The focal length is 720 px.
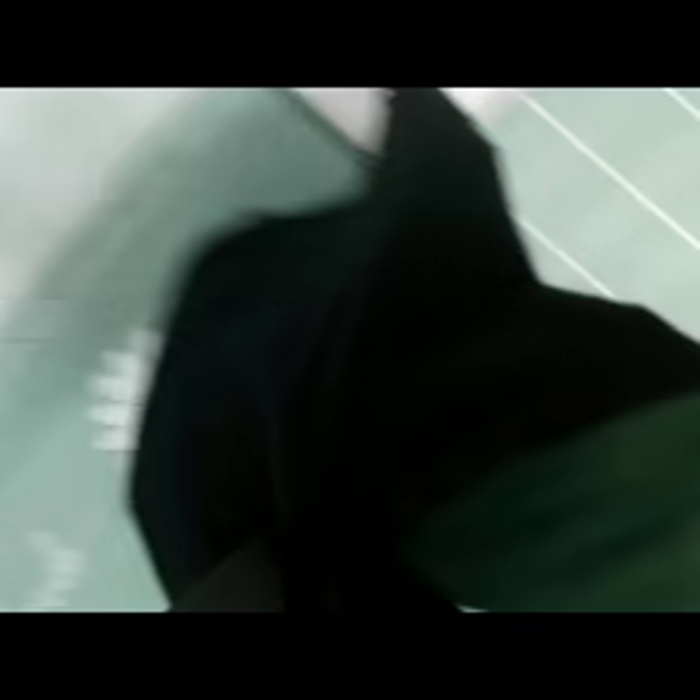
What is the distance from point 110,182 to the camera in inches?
18.17

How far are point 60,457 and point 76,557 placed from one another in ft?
0.238

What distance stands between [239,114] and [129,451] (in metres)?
0.233

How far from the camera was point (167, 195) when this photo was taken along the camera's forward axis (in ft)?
1.508

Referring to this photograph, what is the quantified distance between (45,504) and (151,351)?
13.3 cm

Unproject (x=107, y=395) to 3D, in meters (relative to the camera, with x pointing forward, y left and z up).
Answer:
(0.486, 0.133, -0.004)

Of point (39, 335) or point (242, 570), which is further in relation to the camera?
point (39, 335)

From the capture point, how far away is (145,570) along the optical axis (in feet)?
1.653

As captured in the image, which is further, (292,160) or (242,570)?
(292,160)

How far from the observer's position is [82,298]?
18.77 inches

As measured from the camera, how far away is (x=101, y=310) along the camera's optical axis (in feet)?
1.566

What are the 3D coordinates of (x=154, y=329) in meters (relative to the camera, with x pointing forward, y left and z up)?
(0.475, 0.099, 0.039)

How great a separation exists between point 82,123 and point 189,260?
109 millimetres

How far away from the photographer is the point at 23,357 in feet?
1.595

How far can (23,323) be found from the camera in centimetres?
48.2

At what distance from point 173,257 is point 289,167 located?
94 mm

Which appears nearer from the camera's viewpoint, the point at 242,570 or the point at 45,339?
the point at 242,570

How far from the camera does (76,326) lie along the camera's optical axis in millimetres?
480

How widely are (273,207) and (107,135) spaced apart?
11.5cm

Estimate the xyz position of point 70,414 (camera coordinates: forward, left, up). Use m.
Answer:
(0.489, 0.159, -0.017)

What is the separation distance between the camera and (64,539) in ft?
1.651
